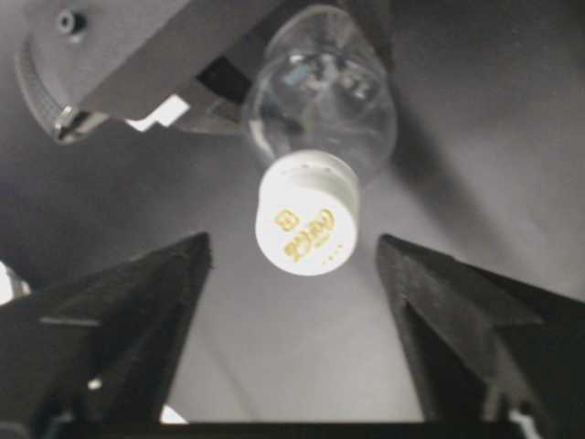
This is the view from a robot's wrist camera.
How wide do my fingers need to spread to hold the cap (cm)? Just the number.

3.0

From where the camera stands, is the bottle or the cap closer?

cap

